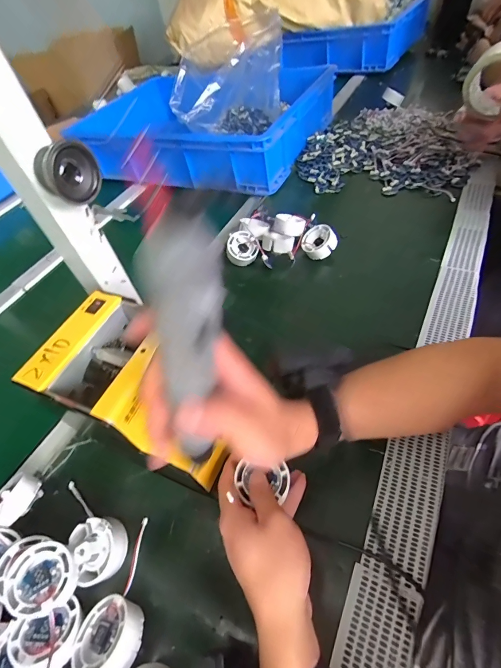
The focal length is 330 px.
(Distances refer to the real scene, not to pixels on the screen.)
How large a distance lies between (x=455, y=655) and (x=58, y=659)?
1.352ft

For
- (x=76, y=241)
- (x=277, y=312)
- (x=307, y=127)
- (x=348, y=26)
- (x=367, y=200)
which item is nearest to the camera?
(x=76, y=241)

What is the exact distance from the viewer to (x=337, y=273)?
57.0 centimetres

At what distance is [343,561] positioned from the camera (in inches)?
12.13

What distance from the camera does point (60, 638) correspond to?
0.936ft

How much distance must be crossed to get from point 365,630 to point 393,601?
33 mm

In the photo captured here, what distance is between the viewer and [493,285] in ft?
2.140

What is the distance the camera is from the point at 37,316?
1.038m

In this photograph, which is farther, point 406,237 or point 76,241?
point 406,237

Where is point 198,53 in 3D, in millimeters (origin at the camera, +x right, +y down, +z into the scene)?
(-171, -916, 1095)

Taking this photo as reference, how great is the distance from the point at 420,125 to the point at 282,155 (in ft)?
1.181

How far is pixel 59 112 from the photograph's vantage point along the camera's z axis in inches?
85.76

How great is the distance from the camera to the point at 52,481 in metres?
0.395

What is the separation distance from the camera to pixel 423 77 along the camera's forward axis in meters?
1.096

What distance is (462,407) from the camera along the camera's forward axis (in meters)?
0.313

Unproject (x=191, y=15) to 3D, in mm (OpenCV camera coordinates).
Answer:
(-178, -965, 1014)

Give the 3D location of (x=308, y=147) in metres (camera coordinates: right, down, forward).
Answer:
(0.138, -0.445, 0.797)

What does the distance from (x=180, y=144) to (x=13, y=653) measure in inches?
30.76

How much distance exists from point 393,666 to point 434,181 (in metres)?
0.734

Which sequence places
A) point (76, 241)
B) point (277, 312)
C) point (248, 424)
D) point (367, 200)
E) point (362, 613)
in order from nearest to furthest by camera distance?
point (248, 424), point (362, 613), point (76, 241), point (277, 312), point (367, 200)

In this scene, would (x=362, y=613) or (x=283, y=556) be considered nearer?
(x=283, y=556)

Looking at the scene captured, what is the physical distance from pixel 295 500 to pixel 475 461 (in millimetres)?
331
